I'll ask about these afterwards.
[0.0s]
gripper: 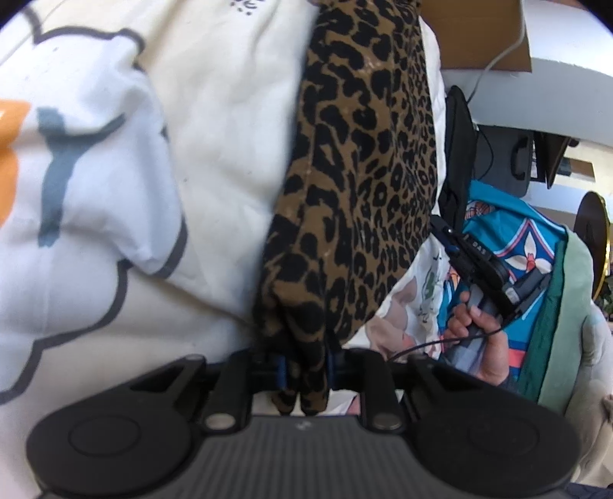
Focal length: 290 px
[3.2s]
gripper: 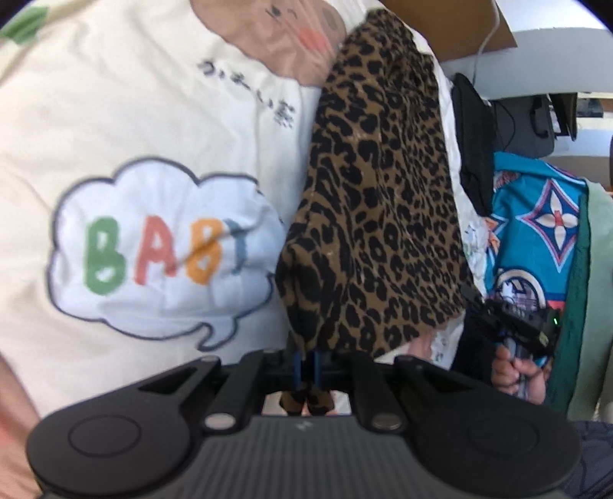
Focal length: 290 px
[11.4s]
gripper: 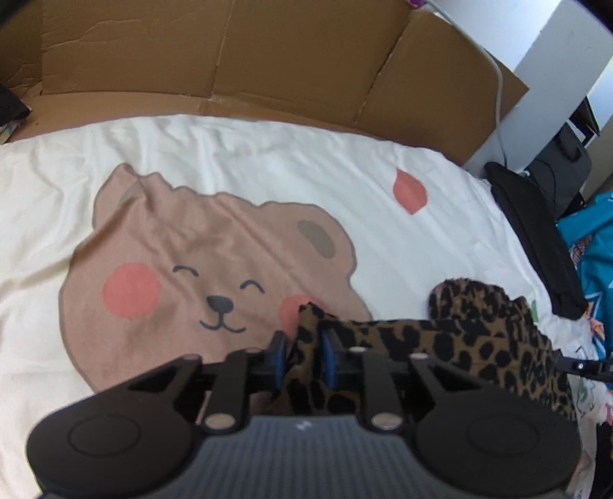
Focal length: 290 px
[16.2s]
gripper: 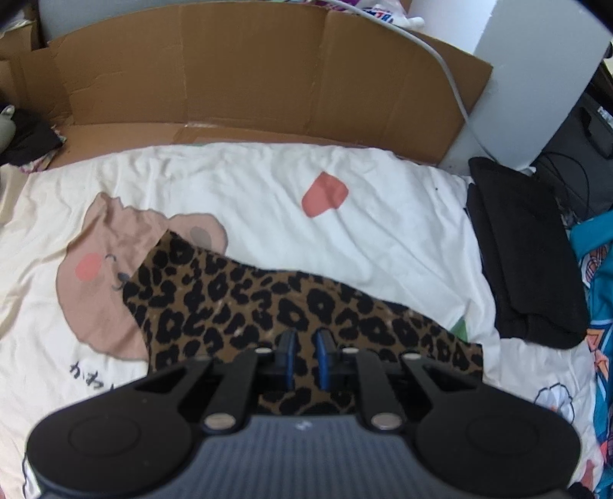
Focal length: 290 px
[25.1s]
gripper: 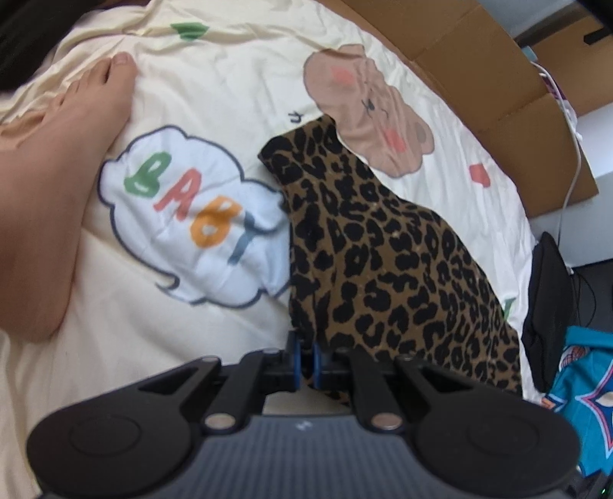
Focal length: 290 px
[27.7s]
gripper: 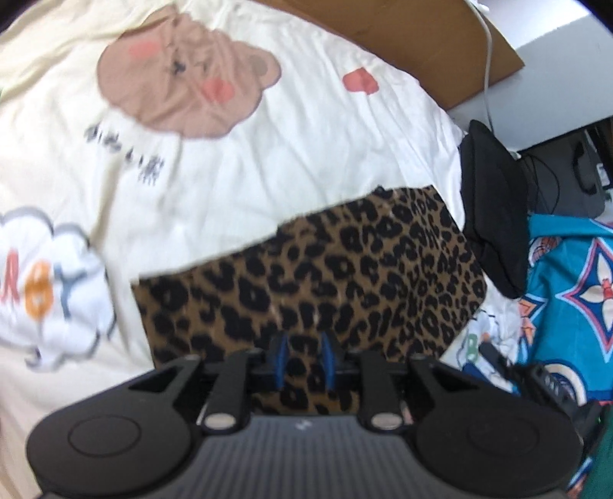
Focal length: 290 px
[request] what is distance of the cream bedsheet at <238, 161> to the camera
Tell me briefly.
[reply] Estimated at 10.1 in.
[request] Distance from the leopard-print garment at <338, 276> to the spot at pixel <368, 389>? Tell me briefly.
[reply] About 7.4 in apart.
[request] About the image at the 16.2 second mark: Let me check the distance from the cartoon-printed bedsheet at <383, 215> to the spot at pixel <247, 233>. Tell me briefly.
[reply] Looks like 6.8 in.
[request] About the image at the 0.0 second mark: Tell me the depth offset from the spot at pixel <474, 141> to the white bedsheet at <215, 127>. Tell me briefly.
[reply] My estimate is -18.5 in.
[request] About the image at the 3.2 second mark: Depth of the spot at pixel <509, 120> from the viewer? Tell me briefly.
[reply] Close to 28.2 in.
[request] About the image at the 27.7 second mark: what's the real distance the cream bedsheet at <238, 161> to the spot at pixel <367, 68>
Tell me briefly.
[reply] My estimate is 12.0 in.
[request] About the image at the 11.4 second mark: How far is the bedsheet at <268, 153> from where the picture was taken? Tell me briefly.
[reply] 10.0 in from the camera.
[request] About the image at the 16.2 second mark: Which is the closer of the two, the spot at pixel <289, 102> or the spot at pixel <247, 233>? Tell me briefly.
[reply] That would be the spot at pixel <247, 233>.
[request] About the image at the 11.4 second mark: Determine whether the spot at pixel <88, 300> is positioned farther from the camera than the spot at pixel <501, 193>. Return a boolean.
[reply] False
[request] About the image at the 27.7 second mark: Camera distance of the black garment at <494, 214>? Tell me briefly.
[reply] Estimated at 16.1 in.
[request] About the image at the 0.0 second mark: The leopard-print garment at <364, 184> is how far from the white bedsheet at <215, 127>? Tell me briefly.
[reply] Best guess: 4.7 in.
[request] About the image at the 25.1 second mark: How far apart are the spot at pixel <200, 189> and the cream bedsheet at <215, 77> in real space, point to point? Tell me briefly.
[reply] 5.3 in
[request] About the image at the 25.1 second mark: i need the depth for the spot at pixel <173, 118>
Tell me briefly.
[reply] Looks like 8.0 in.
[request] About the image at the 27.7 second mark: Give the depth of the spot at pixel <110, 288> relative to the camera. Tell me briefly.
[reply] It's roughly 7.3 in from the lens.
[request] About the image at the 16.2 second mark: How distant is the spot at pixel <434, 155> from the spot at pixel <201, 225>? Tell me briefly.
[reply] 15.2 in or so.
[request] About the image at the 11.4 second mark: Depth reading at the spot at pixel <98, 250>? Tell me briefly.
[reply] The depth is 5.7 in.
